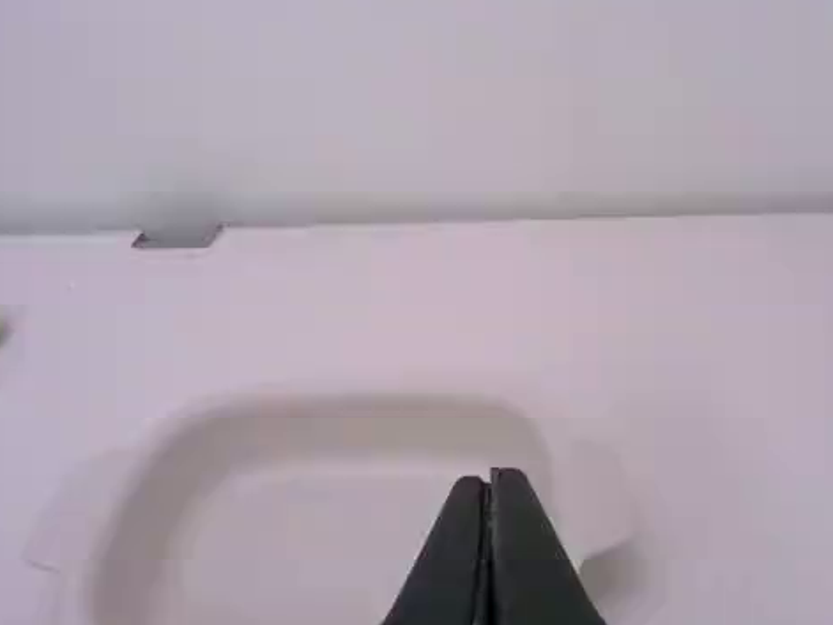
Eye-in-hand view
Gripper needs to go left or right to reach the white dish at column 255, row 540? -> left
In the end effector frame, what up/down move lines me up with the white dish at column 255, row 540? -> down 18.0 cm
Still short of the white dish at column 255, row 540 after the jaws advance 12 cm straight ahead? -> yes
